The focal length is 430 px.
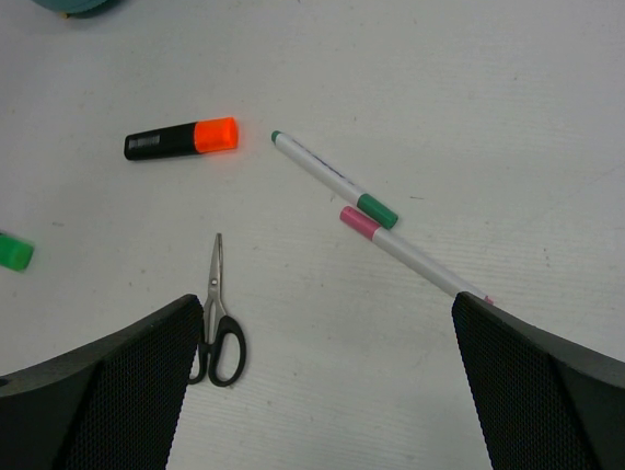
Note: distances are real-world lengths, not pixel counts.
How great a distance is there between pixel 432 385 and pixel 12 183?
42.7 centimetres

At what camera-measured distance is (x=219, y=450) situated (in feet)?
1.019

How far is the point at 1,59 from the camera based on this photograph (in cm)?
47.3

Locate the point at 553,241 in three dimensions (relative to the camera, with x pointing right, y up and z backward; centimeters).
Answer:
(16.1, -0.4, -27.9)

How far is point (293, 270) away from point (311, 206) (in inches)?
1.99

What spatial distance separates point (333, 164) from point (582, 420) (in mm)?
280

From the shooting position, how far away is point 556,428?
80 mm

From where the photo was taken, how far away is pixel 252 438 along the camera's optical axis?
0.306 m

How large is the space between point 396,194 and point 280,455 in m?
0.203

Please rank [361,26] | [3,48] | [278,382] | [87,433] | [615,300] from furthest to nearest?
[3,48], [361,26], [278,382], [615,300], [87,433]

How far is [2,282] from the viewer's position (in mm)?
403

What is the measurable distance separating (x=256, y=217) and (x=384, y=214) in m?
0.103

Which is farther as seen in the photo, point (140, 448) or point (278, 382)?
point (278, 382)

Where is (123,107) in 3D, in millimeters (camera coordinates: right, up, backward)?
(-177, 119, -410)

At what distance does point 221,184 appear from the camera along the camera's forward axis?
1.183 feet

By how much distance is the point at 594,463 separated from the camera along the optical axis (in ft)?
0.224

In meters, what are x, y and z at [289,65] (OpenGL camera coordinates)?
(-0.019, 0.144, -0.369)

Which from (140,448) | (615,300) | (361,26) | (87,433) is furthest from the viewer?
(361,26)

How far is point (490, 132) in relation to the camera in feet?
1.008

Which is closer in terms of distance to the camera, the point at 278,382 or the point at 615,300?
the point at 615,300

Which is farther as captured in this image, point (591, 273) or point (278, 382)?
point (278, 382)

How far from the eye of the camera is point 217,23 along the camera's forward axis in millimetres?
401
